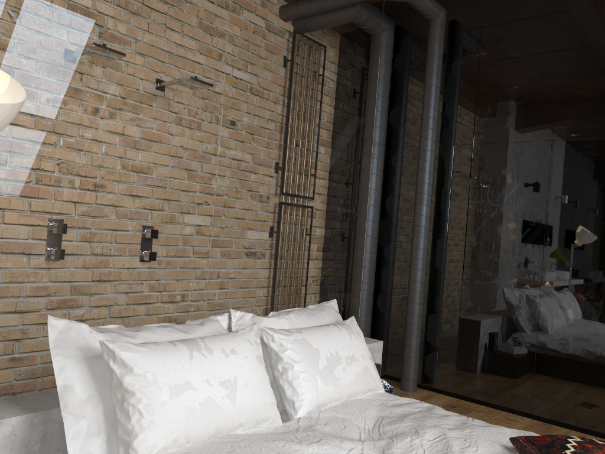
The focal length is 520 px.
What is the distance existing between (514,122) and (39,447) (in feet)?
12.0

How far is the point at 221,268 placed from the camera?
8.82ft

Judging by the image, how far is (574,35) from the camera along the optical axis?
3.75m

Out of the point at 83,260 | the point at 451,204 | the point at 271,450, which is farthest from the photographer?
the point at 451,204

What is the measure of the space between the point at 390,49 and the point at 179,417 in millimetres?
3702

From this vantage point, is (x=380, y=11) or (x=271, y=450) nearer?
(x=271, y=450)

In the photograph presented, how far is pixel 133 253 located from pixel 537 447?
177 cm

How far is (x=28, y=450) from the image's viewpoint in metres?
1.78

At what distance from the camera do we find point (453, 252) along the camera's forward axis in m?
4.23

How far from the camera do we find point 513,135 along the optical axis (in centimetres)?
398

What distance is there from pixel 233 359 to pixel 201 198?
878mm

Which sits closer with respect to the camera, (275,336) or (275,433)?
(275,433)

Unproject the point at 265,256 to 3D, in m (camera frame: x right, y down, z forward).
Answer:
(-0.21, 0.16, 2.93)

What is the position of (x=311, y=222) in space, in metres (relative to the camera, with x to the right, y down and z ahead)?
(0.06, -0.03, 3.23)

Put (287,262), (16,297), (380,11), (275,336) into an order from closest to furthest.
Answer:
(16,297) < (275,336) < (287,262) < (380,11)

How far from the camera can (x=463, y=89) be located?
4256 mm

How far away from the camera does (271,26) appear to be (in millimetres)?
2868

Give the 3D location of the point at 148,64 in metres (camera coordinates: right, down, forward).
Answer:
(-0.67, -0.71, 2.30)

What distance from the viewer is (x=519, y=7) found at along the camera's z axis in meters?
4.01

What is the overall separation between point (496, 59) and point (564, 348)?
2223 millimetres

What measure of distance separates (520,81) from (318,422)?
307 cm

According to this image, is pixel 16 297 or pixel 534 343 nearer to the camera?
pixel 16 297

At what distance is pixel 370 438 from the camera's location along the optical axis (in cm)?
211
